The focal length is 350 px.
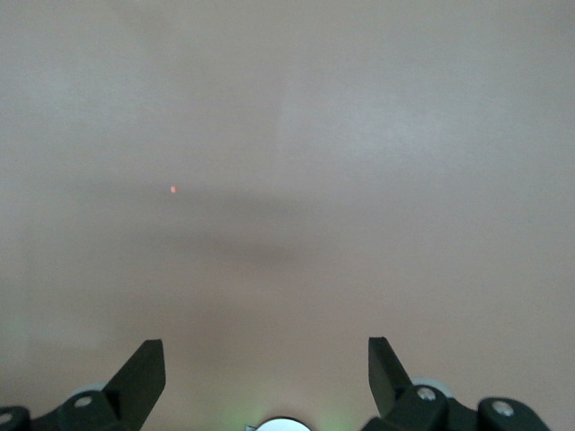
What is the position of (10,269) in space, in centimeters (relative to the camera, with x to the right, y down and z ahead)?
(-61.8, 11.7, 76.2)

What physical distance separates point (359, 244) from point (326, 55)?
1.143 ft

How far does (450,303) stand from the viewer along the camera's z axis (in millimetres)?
661

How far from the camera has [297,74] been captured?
62.0 cm

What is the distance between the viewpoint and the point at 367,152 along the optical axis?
2.067 ft

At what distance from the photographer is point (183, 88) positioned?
648 mm

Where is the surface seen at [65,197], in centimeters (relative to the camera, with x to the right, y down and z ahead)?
(-46.7, -3.9, 71.6)

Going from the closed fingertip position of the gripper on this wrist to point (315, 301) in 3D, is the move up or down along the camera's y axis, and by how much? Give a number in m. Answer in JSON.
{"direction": "down", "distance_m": 0.108}

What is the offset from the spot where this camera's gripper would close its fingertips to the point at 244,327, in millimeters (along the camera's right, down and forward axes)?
(-82, 169, 556)

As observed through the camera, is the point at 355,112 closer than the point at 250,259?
Yes

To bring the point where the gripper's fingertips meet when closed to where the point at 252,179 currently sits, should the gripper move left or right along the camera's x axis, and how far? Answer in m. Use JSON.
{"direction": "left", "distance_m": 0.059}

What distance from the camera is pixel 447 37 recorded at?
58.2 centimetres

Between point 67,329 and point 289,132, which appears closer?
point 289,132

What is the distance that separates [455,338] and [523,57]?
1.701 ft

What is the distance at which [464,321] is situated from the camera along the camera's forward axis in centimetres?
66.3

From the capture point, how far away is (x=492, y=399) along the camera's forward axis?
0.099m

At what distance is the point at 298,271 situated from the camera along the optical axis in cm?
68.5

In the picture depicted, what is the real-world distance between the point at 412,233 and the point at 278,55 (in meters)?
0.406

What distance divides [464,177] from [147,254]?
63.2cm

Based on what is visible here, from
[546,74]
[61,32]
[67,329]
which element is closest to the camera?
[546,74]

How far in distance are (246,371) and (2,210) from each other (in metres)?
0.626

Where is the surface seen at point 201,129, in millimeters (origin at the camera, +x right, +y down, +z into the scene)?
(-167, -165, 658)

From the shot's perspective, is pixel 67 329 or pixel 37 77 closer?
pixel 37 77

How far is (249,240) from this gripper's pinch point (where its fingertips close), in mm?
526

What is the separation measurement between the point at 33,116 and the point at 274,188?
1.668 feet

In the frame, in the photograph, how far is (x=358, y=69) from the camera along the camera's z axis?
60.7 cm

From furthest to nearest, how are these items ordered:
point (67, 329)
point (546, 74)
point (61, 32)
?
1. point (67, 329)
2. point (61, 32)
3. point (546, 74)
